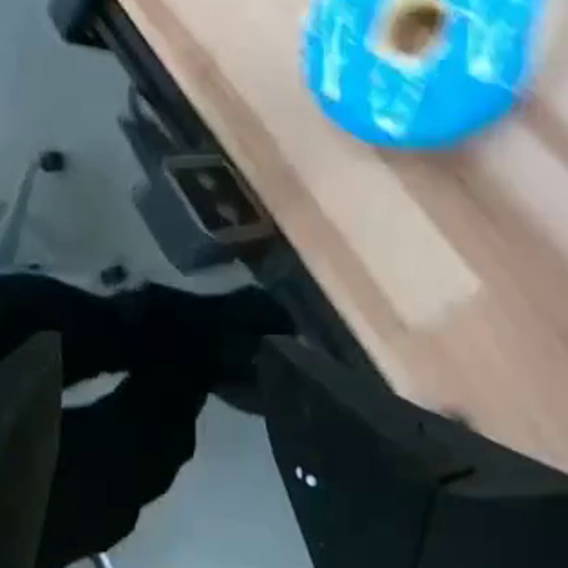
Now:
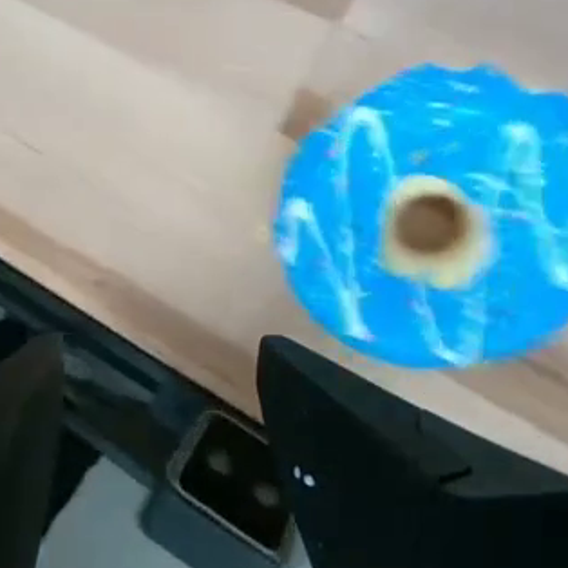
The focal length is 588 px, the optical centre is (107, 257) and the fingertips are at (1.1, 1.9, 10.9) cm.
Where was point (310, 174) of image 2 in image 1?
out of view
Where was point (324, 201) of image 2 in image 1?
out of view
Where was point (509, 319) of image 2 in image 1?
[435, 102]
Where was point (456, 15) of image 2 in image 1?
out of view
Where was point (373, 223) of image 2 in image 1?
[370, 5]
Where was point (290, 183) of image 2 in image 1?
out of view
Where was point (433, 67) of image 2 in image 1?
out of view
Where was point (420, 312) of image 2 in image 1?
[375, 81]
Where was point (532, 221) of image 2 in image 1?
[474, 19]
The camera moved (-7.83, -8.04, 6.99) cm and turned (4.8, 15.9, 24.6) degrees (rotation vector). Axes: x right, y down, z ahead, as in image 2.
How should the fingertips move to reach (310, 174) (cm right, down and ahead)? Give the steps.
Match in image 1: out of view, so can't triangulate
Depth by eye ~ 16.0 cm
Right of the camera = (x - centre x) * depth / focal length = (310 - 107) * 16.0 / 588 = 5.5 cm
Down from the camera = (y - centre y) * depth / focal length = (174 - 257) * 16.0 / 588 = -2.3 cm
From the fingertips = (right, down, depth) - fingertips = (5.5, -2.3, 16.0) - (1.1, 1.9, 10.9) = (4.4, -4.2, 5.1) cm
Would the fingertips close on that exact spot? no
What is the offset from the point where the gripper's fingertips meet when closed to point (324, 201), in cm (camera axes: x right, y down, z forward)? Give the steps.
Match in image 1: out of view, so can't triangulate
Depth by eye ~ 15.9 cm
Right of the camera = (x - centre x) * depth / focal length = (324 - 107) * 15.9 / 588 = 5.9 cm
Down from the camera = (y - centre y) * depth / focal length = (201 - 257) * 15.9 / 588 = -1.5 cm
From the fingertips = (right, down, depth) - fingertips = (5.9, -1.5, 15.9) - (1.1, 1.9, 10.9) = (4.8, -3.4, 5.0) cm
Would the fingertips close on that exact spot? no
